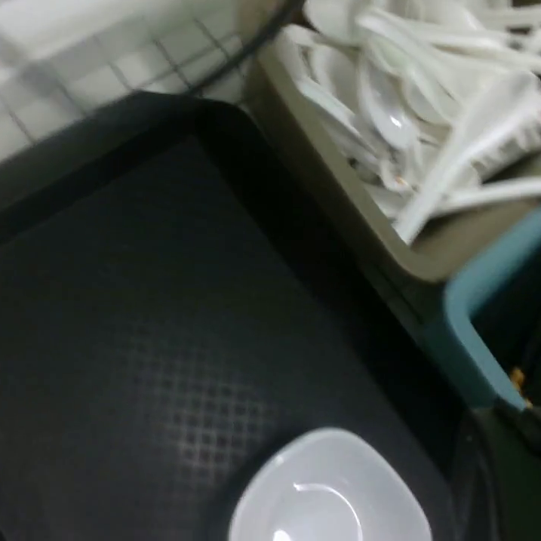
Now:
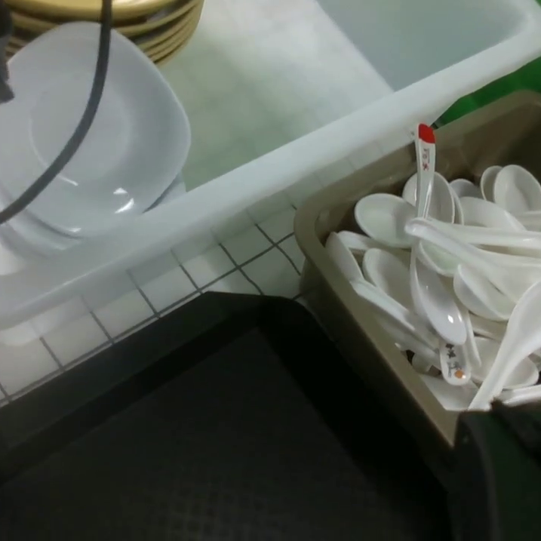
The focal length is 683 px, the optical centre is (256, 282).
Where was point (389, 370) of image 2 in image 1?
[334, 181]
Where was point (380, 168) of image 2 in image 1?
out of view
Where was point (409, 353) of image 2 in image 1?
[353, 161]
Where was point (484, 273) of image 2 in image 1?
[435, 75]
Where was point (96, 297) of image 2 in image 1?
[15, 94]
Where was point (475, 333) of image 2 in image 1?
[420, 139]
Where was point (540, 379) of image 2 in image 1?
[480, 185]
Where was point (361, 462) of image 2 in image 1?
[301, 272]
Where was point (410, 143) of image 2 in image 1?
out of view
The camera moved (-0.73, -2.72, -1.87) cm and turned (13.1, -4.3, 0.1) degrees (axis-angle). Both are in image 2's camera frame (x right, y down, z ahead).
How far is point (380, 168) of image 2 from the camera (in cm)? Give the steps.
Same point in image 1: out of view, so can't triangulate
Depth by eye ≈ 51.3 cm
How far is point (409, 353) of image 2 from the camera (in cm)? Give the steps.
Same point in image 1: (353, 161)
Lens distortion: small
Without the rotation = (353, 161) rotated by (-13.1, 4.3, -0.1) degrees = (404, 318)
Parallax in y = 318 - 353 = -35 px
Pixels from centre = 318 - 282 = 36 px
Depth = (focal length · move down - pixels from centre · move ahead) / parallax = (683 · (-2.72) - 36 · (-1.87)) / (-35) = (-1857.76 - (-67.32)) / (-35) = -1790.44 / (-35) = 51.2 cm
